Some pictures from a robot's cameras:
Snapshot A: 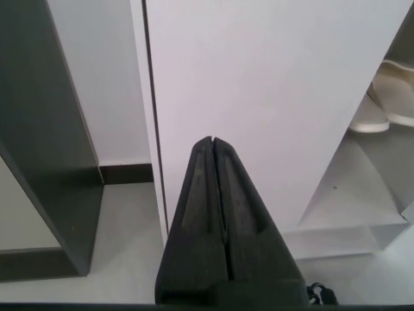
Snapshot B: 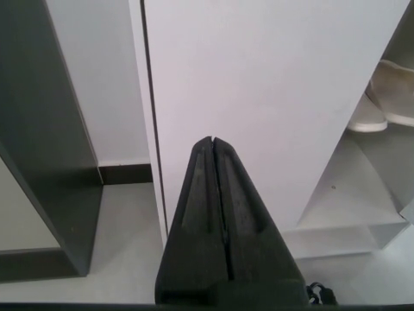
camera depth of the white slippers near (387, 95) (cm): 49.8
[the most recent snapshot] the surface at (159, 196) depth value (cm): 41.3
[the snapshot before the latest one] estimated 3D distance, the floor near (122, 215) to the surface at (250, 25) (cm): 59.6
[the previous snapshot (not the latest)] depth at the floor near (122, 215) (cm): 72.1
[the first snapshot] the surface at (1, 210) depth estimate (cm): 40.0
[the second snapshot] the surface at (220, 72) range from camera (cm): 28.4
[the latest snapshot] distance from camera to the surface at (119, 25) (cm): 50.6
